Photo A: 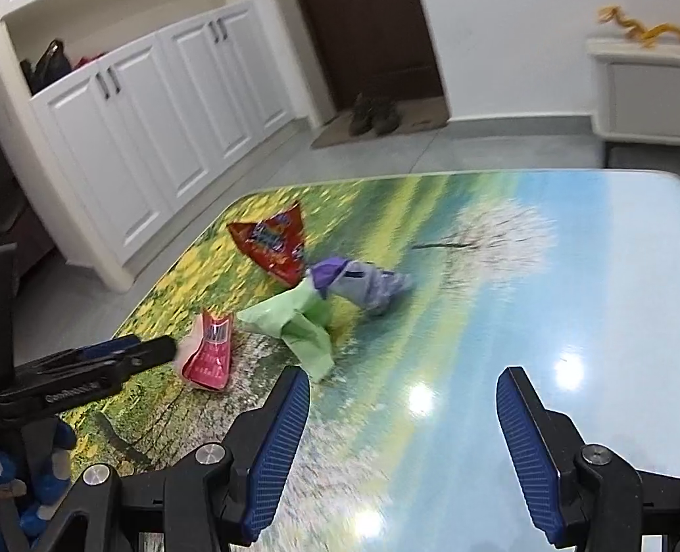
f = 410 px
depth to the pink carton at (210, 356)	308 mm
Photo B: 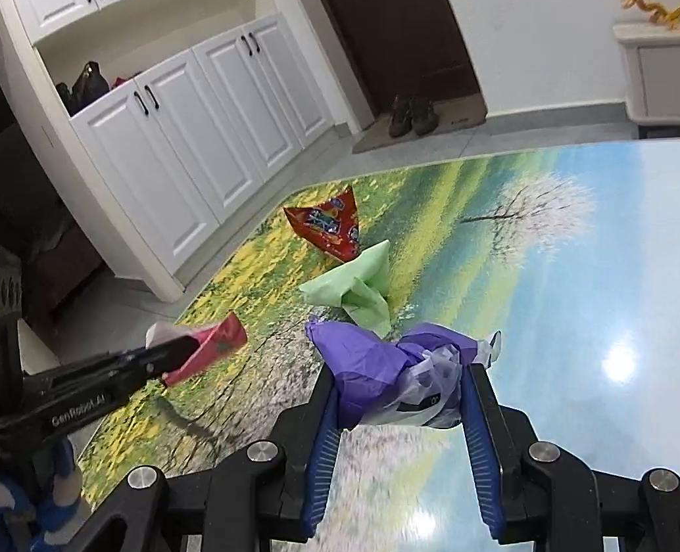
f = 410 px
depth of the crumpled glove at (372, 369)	109 mm
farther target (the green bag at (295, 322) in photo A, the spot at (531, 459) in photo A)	the green bag at (295, 322) in photo A
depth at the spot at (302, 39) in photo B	2170 mm
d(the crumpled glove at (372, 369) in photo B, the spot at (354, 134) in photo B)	2549 mm
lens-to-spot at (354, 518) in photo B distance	194 mm
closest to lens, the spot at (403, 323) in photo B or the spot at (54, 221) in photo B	the spot at (403, 323) in photo B
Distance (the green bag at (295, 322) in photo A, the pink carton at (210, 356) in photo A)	83 mm
